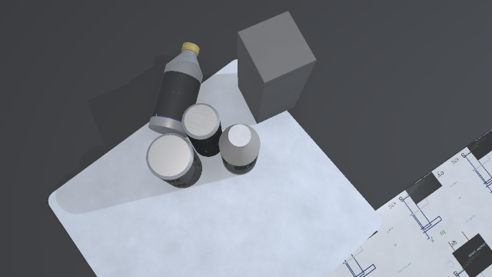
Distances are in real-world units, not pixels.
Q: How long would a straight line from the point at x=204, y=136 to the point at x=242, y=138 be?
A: 2.3 in.
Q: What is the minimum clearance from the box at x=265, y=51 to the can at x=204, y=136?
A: 2.6 in.
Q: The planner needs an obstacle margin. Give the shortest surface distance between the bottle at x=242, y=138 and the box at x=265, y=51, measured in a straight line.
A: 1.5 in.
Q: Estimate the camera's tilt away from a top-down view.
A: 14°.
